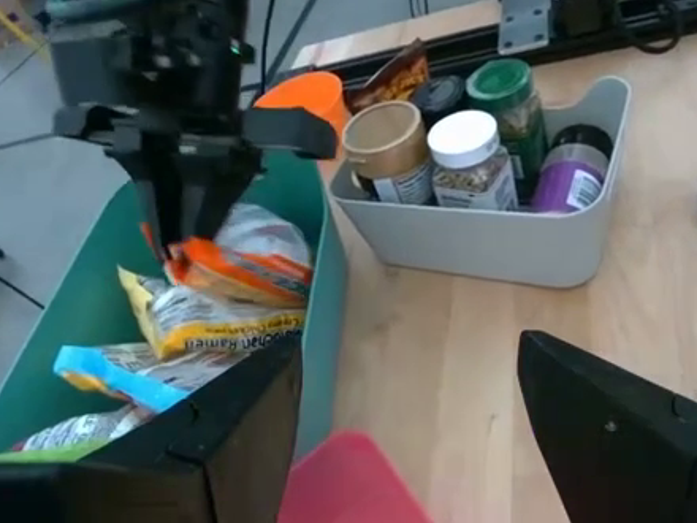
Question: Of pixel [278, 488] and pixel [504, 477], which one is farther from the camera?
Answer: pixel [504, 477]

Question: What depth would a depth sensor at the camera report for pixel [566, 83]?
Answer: roughly 48.9 cm

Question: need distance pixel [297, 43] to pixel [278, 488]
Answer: roughly 311.5 cm

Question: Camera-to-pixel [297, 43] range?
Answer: roughly 291.4 cm

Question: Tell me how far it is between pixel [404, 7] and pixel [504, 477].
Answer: roughly 281.4 cm

